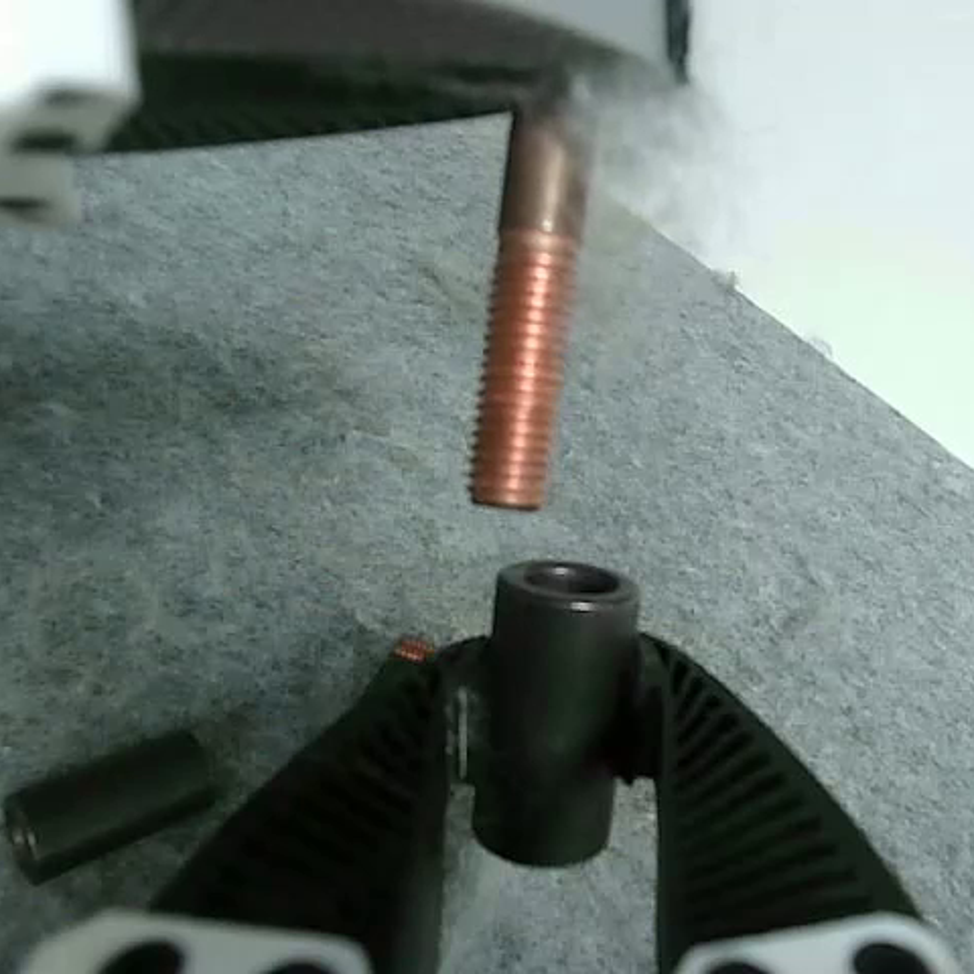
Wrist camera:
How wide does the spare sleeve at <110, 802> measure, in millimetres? About 19 millimetres.
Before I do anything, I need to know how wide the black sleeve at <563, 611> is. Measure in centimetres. I'd put it at 1.9 centimetres.
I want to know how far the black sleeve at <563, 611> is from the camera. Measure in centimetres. Around 11.6 centimetres.
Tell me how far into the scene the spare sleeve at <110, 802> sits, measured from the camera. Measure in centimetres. 18.0 centimetres, roughly.
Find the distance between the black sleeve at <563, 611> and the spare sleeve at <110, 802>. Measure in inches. About 4.7 inches.
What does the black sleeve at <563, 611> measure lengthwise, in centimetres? Roughly 4.1 centimetres at its longest.
